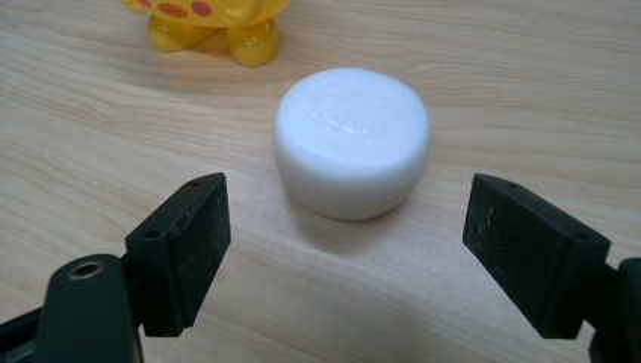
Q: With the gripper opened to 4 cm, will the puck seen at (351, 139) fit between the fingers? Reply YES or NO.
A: NO.
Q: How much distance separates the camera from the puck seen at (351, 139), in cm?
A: The depth is 12.4 cm.
